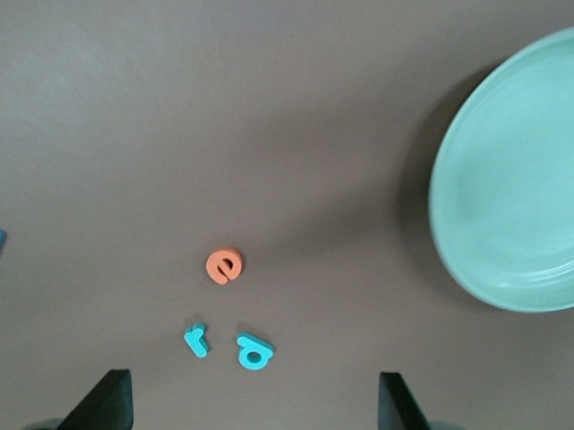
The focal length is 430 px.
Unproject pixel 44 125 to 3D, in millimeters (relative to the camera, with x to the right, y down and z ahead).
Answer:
(-161, -59, 282)

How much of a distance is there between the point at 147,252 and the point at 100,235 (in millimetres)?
35

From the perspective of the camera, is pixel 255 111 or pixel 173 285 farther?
pixel 173 285

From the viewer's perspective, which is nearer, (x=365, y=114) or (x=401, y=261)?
(x=365, y=114)

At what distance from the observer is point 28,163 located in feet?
0.945

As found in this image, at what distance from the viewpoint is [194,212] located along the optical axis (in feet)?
1.003

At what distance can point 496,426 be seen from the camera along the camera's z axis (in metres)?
0.383

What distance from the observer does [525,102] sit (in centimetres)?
29.5

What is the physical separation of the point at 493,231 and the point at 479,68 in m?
0.119

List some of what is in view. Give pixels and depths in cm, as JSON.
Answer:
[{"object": "green plate", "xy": [550, 169], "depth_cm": 31.1}]

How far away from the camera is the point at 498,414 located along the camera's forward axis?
1.243ft

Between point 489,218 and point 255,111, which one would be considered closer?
point 255,111

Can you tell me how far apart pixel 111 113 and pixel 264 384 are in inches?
9.51

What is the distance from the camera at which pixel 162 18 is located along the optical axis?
0.268m

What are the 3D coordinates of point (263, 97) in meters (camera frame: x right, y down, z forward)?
(-0.016, -0.078, 0.286)

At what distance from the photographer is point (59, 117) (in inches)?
11.05

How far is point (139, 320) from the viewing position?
0.328 meters

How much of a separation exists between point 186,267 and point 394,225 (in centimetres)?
15.9
